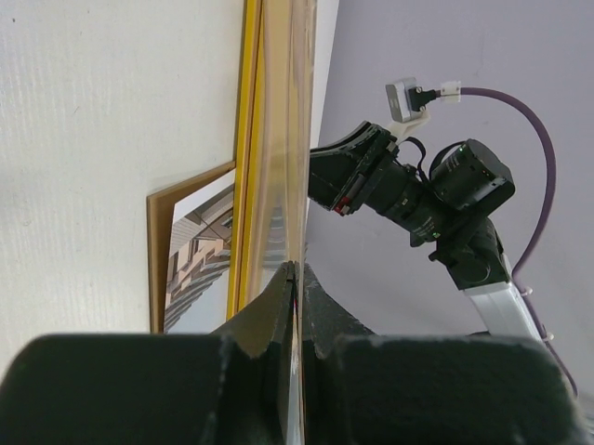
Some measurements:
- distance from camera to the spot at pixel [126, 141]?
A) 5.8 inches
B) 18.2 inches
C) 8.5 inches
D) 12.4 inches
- C
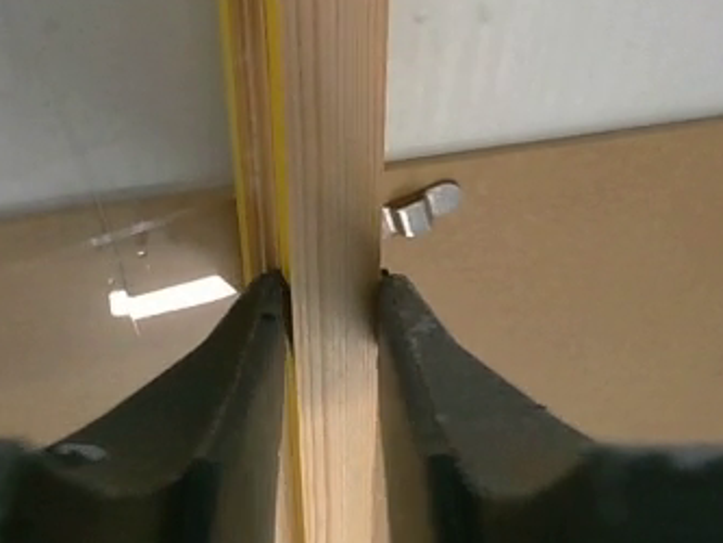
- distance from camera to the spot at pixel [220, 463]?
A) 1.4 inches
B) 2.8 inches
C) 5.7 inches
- B
